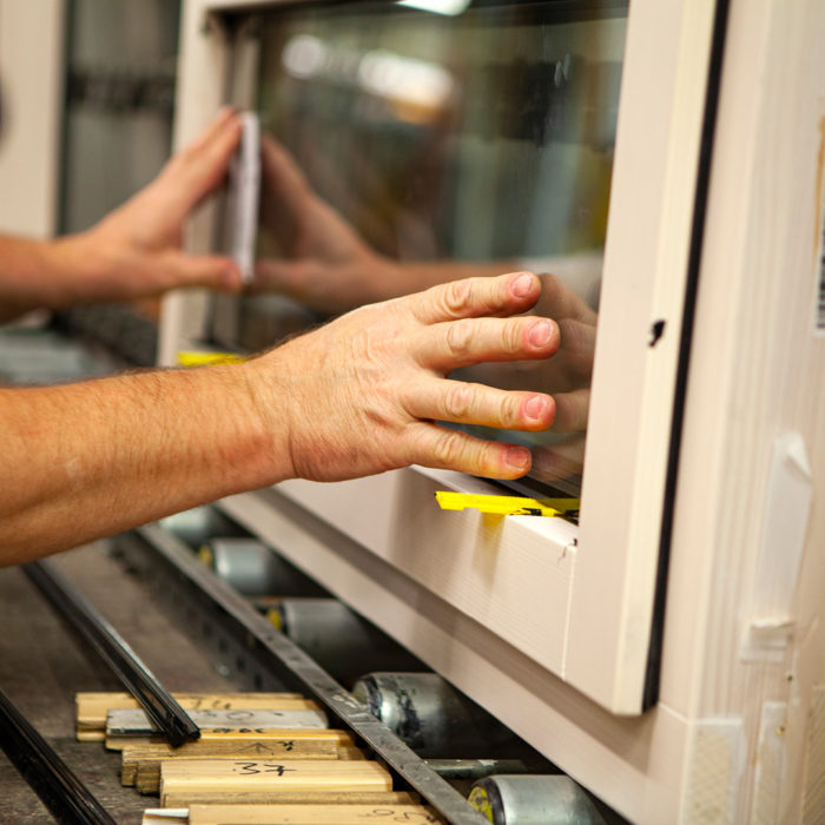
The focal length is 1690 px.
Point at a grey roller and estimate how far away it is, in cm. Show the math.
Position in the image: (535, 800)
Edges: (470, 794), (608, 820)
Size in pixels = sqrt((608 - 470)^2 + (820 - 794)^2) = 140 px
Actual size: about 8.3 cm
Distance = focal length * actual size / size in pixels = 1690 * 8.3 / 140 = 100.2 cm
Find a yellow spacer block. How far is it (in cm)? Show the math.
Position in the image: (507, 505)
Edges: (436, 500), (578, 508)
Size in pixels = sqrt((578 - 436)^2 + (508 - 500)^2) = 142 px
Actual size: about 8.8 cm
Distance = focal length * actual size / size in pixels = 1690 * 8.8 / 142 = 104.7 cm
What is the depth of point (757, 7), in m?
0.908
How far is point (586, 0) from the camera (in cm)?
108.0
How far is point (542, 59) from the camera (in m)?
1.142
